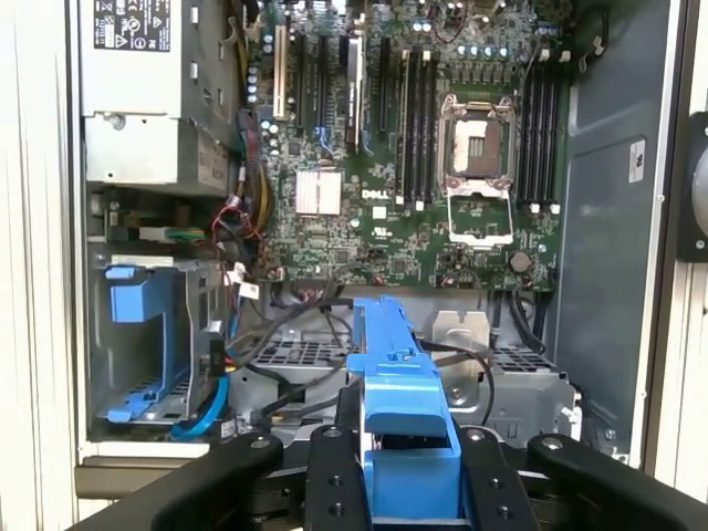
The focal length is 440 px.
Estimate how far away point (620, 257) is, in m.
0.348
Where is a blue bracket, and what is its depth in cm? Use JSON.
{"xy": [412, 483], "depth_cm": 10.1}
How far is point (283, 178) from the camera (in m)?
0.445
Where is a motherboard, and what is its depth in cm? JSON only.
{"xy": [412, 115], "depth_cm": 43.8}
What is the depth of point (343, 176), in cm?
44.7
